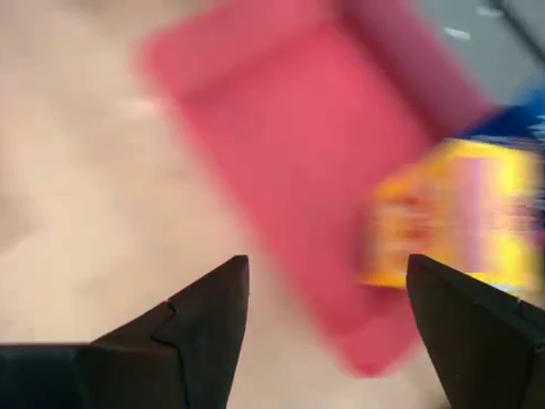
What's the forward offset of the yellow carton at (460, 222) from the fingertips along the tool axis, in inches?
roughly 2.5 in

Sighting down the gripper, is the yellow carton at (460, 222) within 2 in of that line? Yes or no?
no

